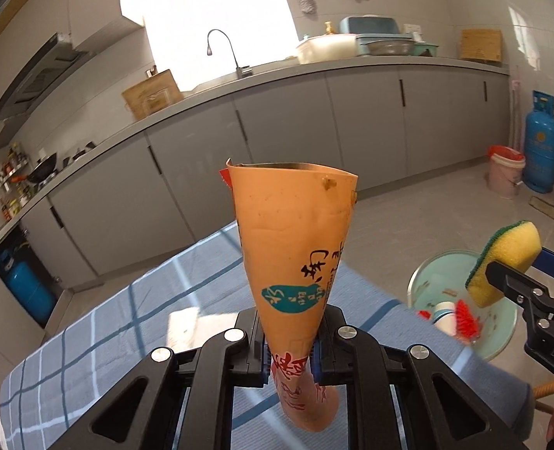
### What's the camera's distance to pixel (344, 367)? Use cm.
Depth: 6.4 cm.

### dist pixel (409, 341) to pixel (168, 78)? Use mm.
It comes to 1595 mm.

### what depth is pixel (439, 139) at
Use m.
That's 1.140 m.

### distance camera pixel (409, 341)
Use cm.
18.9 cm.

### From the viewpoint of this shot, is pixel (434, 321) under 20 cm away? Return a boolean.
False

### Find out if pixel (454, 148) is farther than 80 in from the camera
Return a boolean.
False

